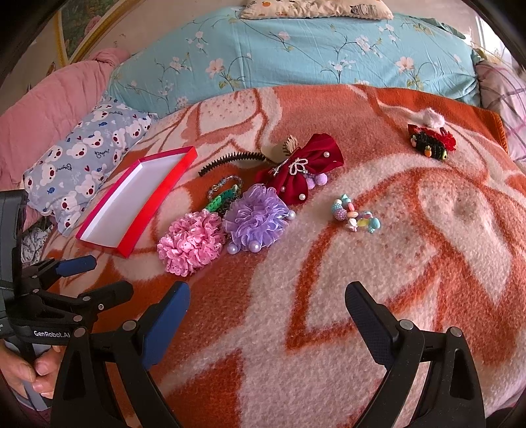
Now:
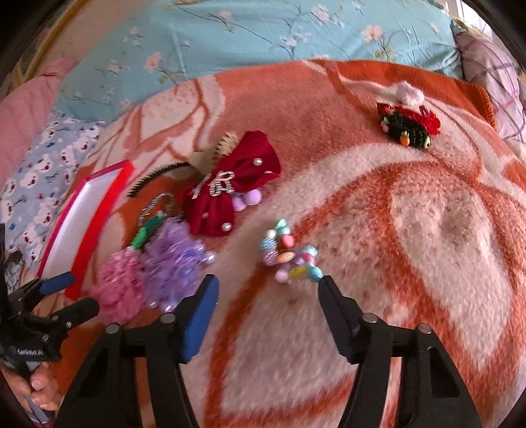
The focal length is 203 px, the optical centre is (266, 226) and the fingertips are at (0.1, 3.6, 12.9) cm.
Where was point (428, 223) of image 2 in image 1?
[445, 207]
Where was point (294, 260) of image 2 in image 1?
[358, 217]
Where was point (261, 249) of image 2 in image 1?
[333, 210]
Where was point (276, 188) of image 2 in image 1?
[337, 177]
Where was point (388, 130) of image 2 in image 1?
[415, 145]
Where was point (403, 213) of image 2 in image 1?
[427, 199]
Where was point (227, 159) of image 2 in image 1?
[301, 150]
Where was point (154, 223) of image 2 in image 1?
[228, 195]
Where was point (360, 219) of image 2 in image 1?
[397, 199]
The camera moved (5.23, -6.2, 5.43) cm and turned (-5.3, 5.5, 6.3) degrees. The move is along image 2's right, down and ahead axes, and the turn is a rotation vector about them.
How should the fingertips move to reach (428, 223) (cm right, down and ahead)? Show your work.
Same point in image 1: (445, 207)
Lens distortion: too large to triangulate
Estimated depth ≈ 13.6 cm
Right of the camera ≈ 14.2 cm
Down from the camera ≈ -0.3 cm
From the fingertips = (right, down, depth) − fingertips = (14.2, -0.3, 13.6) − (0.1, 3.6, 12.9) = (14.1, -3.9, 0.7) cm
Between the fingers? no
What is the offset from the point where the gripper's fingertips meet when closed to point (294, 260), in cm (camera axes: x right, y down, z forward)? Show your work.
Same point in image 1: (358, 217)
Lens distortion: small
With the camera's turn undone = (358, 217) rotated by (5.3, -5.5, -6.3) degrees = (334, 190)
Shift in y = 190 − 260 = -70 px
Pixels from centre = 190 − 226 = -36 px
Depth = (focal length × move down − pixels from centre × move ahead) ÷ shift = (203 × (-6.2) − (-36) × 5.43) ÷ (-70) = (-1258.6 − (-195.48)) ÷ (-70) = -1063.12 ÷ (-70) = 15.2 cm
Right of the camera = (x − centre x) × depth ÷ focal length = (294 − 266) × 15.2 ÷ 203 = 2.1 cm
Down from the camera = (y − centre y) × depth ÷ focal length = (260 − 226) × 15.2 ÷ 203 = 2.5 cm
From the fingertips = (right, down, depth) − fingertips = (2.1, 2.5, 15.2) − (0.1, 3.6, 12.9) = (2.0, -1.1, 2.3) cm
Between the fingers? no
